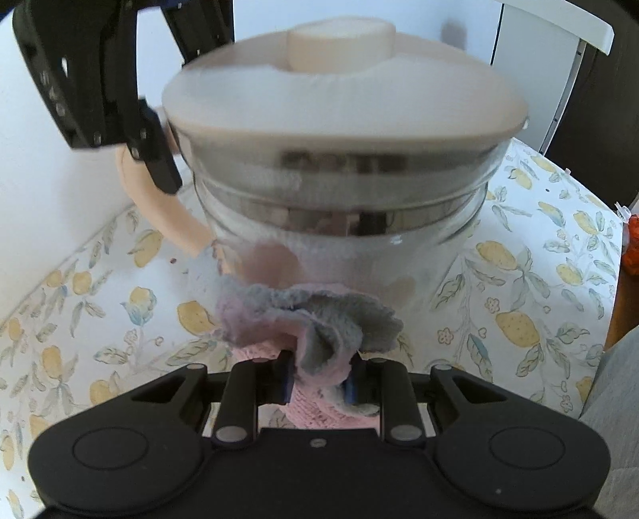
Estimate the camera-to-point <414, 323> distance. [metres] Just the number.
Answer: 0.218
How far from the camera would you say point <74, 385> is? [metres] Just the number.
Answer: 0.188
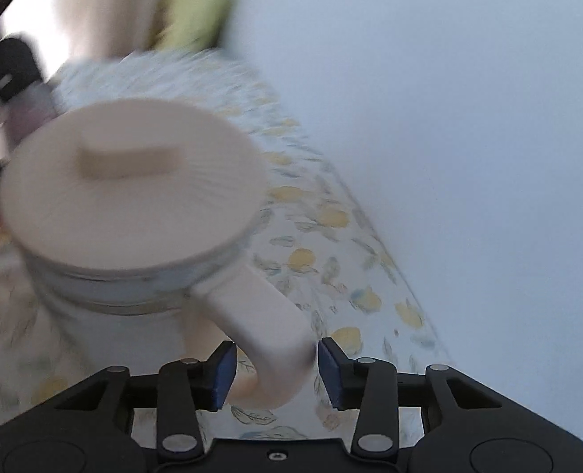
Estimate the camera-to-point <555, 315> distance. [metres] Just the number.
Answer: 0.245
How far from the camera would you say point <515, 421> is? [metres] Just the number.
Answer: 0.053
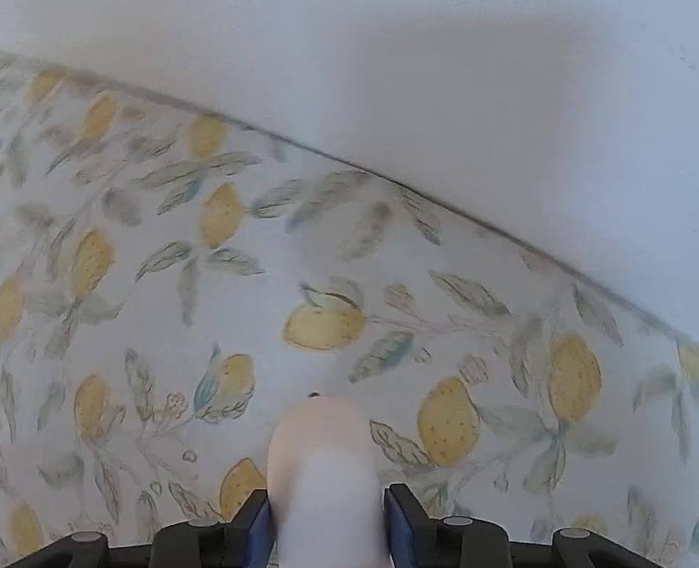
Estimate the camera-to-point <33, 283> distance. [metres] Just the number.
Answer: 0.326
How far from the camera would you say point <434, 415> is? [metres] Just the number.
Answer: 0.277
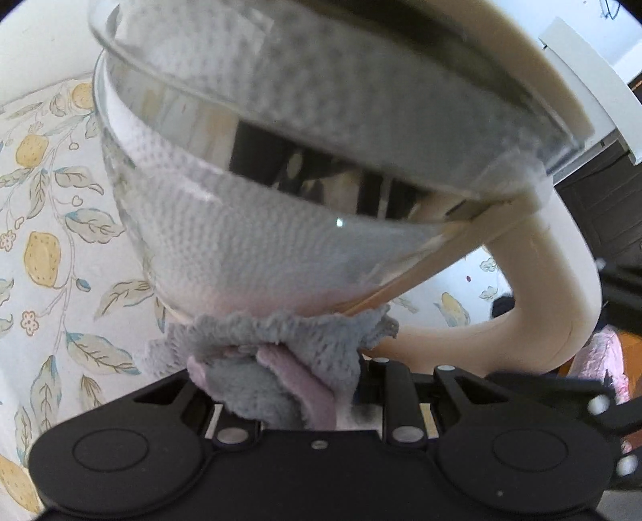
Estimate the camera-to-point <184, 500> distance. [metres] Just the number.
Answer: 0.039
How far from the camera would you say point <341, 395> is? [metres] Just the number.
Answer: 0.093
